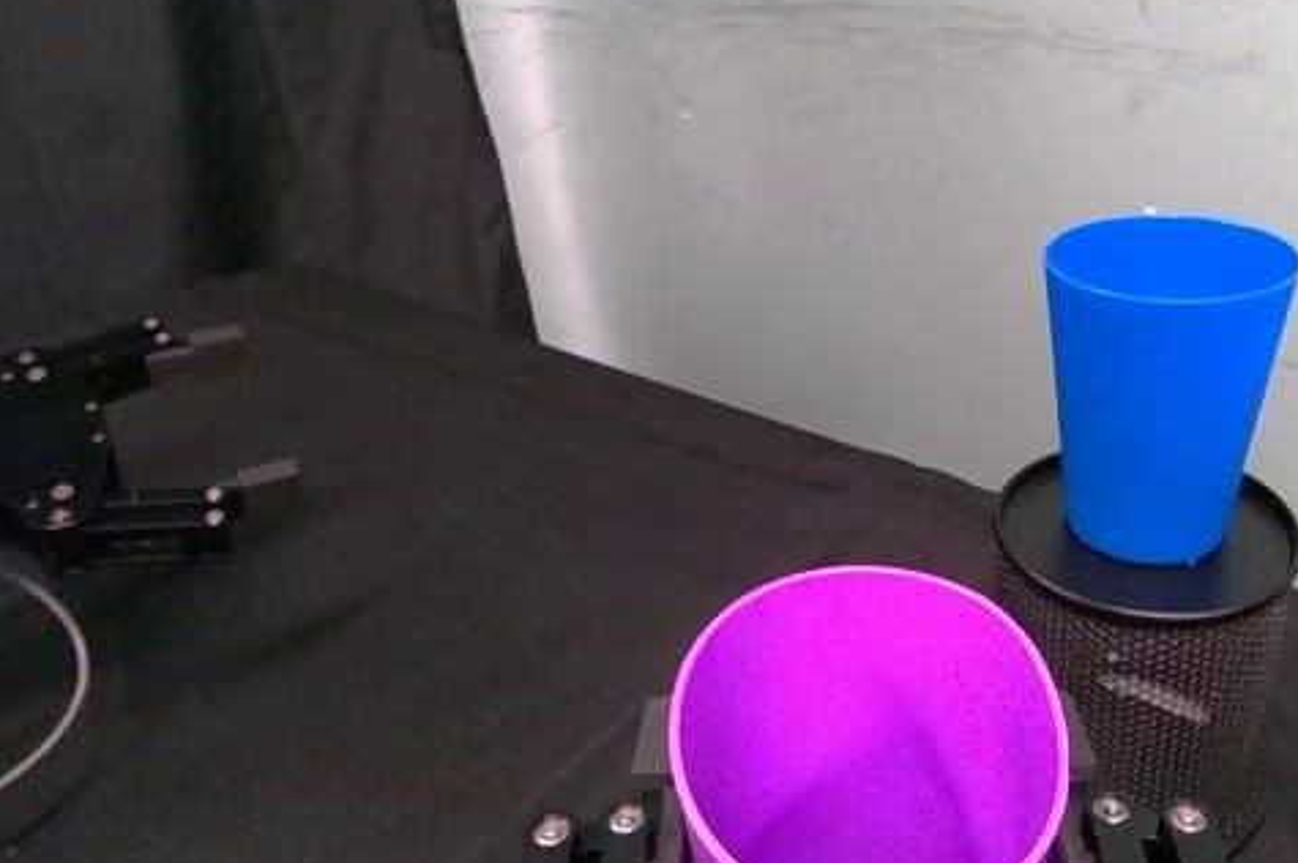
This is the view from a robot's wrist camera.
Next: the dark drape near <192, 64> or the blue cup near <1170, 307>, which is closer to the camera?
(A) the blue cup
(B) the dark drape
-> A
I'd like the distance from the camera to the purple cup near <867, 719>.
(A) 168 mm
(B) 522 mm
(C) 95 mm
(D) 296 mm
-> A
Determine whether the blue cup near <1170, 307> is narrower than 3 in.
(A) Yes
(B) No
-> A
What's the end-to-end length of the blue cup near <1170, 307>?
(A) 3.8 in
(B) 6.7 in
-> A
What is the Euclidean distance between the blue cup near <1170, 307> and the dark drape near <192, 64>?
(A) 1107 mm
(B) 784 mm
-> B
